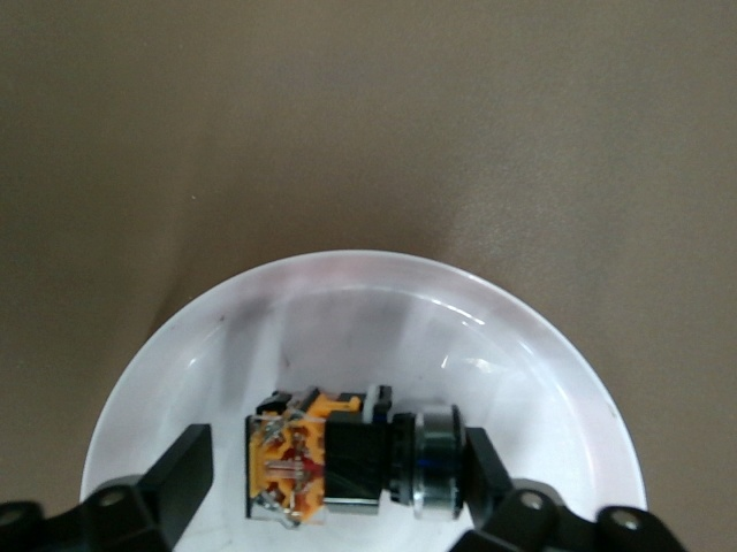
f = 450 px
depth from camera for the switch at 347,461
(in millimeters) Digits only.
133
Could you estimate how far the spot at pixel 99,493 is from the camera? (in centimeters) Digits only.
10.8
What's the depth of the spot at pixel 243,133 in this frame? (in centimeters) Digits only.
15.7
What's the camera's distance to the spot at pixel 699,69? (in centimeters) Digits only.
15.0
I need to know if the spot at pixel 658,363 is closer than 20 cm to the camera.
Yep
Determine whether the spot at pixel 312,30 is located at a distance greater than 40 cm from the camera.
Nope
